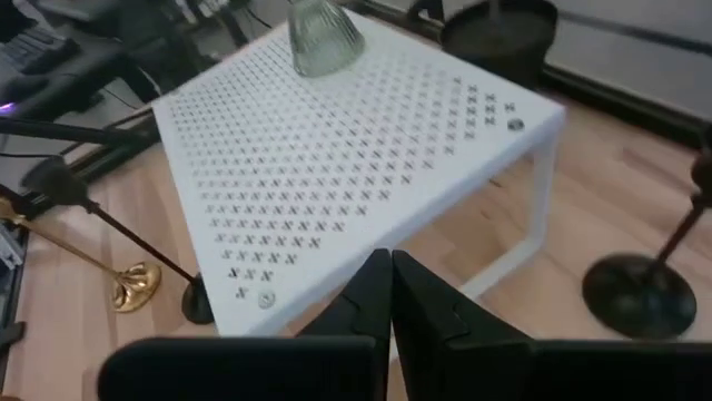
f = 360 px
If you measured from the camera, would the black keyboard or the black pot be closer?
the black pot
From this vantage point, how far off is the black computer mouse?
84.5 cm
